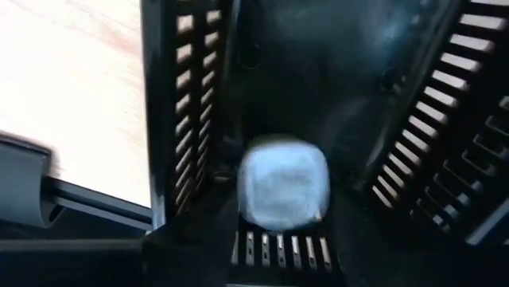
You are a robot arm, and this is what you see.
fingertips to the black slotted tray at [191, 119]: 47 millimeters.
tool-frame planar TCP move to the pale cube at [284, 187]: 0 millimeters right and 6 millimeters up.
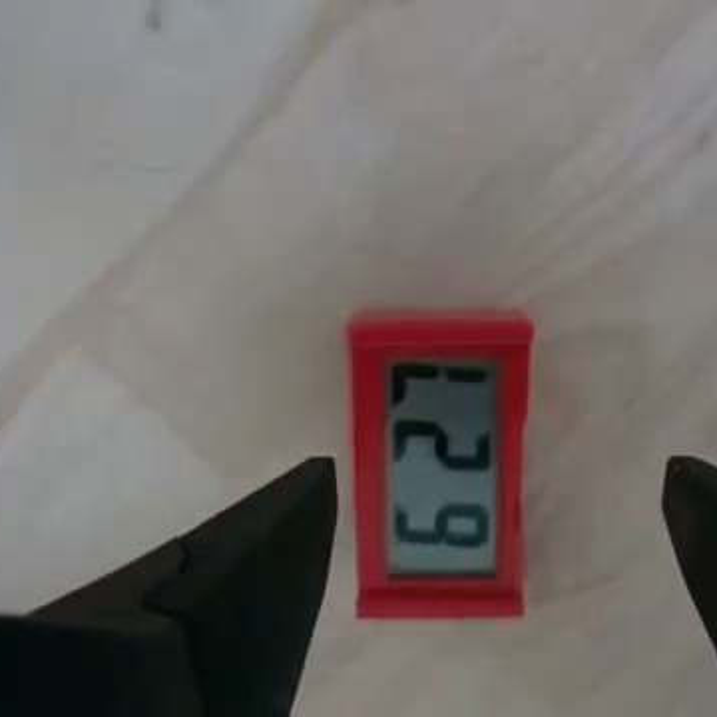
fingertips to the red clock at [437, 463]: 17 millimeters.
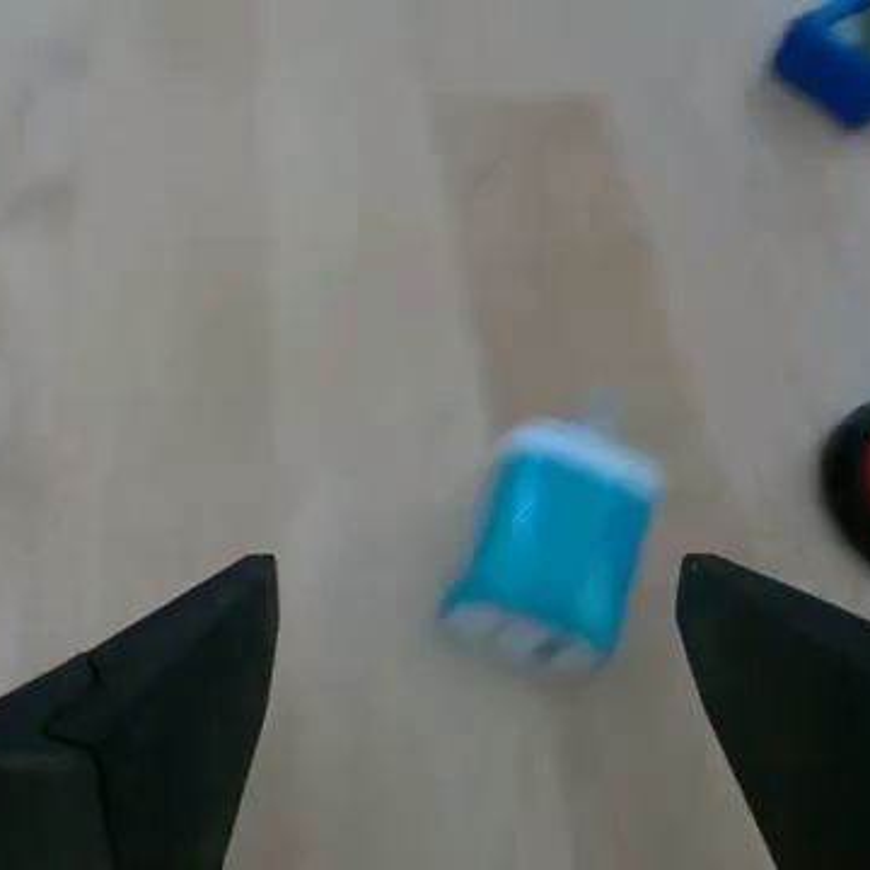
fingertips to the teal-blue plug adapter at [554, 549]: 19 millimeters.
